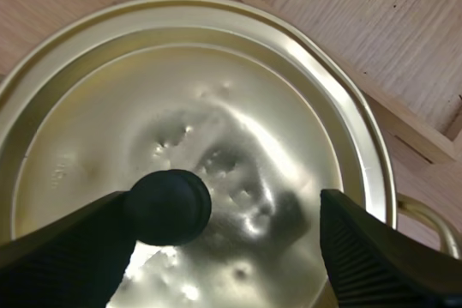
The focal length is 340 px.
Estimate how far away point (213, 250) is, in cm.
12.9
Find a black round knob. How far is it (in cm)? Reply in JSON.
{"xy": [170, 208], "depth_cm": 10.4}
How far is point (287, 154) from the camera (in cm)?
13.6
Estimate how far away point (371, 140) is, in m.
0.14
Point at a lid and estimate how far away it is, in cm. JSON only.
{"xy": [239, 105], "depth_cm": 13.9}
